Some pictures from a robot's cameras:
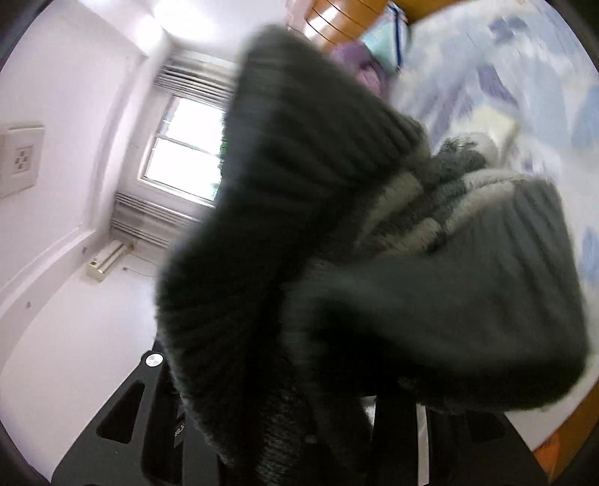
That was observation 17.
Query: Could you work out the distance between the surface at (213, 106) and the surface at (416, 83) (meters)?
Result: 2.79 metres
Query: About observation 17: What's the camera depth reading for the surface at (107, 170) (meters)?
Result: 2.05 metres
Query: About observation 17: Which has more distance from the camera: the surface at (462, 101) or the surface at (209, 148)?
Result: The surface at (209, 148)
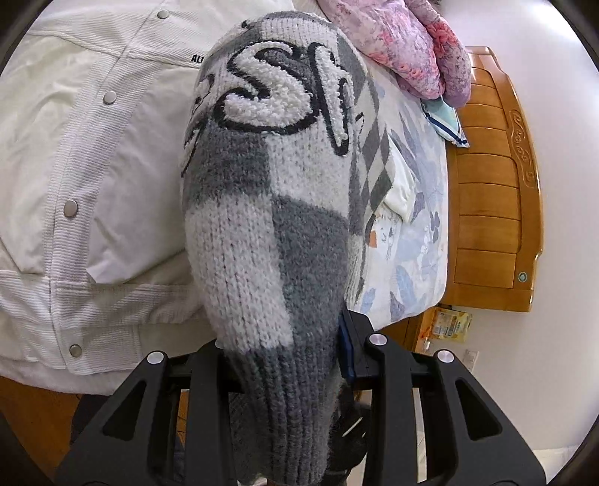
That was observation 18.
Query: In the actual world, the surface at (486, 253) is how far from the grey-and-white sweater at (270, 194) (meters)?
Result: 1.26 metres
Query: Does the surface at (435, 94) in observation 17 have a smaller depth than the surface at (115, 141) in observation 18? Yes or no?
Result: No
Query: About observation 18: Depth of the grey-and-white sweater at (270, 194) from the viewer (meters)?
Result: 0.06 metres
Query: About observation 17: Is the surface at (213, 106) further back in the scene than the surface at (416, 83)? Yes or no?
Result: Yes
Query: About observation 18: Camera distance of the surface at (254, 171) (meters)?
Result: 0.06 metres
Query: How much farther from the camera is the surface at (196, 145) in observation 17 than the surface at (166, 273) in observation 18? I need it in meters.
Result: 2.66 metres
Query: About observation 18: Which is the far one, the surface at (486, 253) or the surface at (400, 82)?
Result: The surface at (486, 253)
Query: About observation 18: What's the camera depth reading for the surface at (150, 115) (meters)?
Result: 0.15 metres
